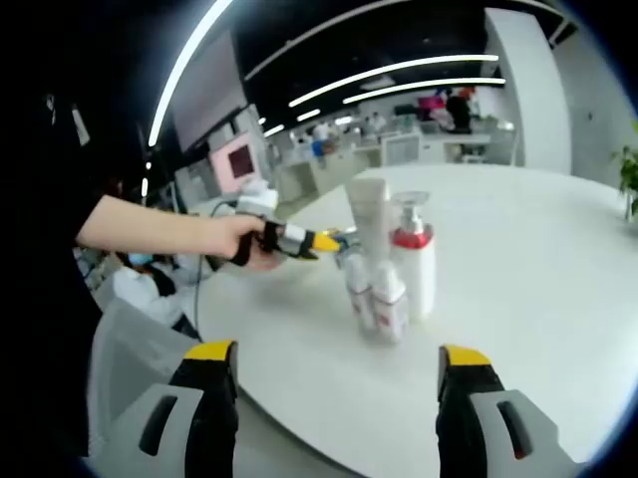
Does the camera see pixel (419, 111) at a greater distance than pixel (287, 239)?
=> Yes
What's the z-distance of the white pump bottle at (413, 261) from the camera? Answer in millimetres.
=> 204
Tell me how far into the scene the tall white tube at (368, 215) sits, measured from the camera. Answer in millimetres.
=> 223
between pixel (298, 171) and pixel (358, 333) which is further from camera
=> pixel (298, 171)
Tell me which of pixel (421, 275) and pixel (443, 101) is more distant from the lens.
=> pixel (443, 101)
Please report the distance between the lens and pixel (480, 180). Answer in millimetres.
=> 619
